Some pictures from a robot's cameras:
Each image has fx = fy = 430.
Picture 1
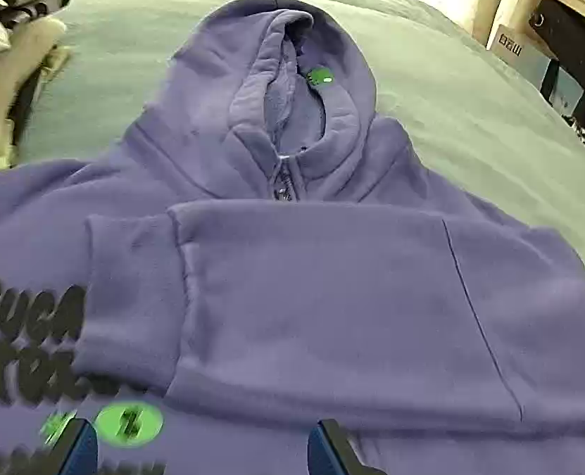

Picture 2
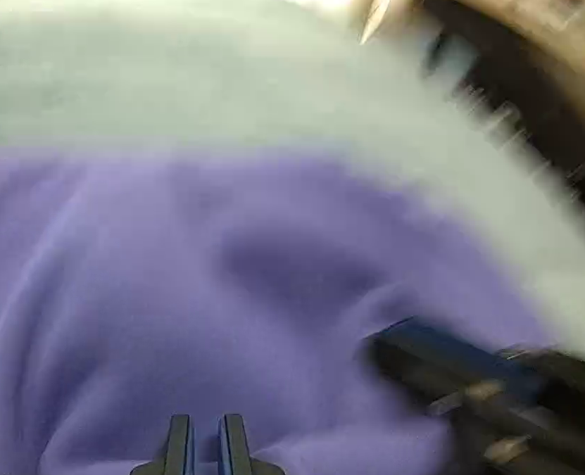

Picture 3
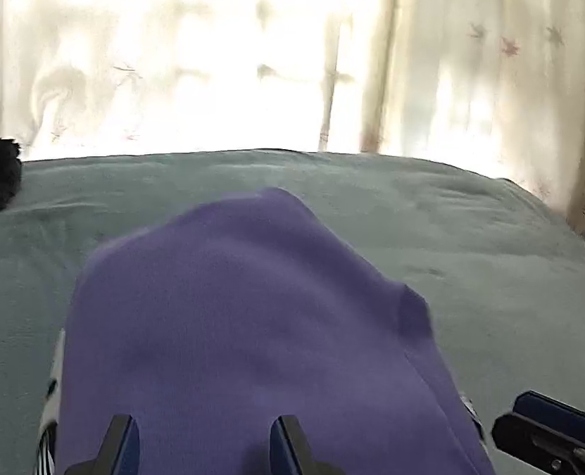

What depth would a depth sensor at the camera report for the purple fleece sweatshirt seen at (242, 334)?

Around 5.1 inches

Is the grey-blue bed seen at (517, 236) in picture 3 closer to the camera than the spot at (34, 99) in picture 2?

No

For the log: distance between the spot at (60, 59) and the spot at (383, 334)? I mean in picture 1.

Around 15.9 inches

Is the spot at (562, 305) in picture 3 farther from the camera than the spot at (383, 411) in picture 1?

Yes

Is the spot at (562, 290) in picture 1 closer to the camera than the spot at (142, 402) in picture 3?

No

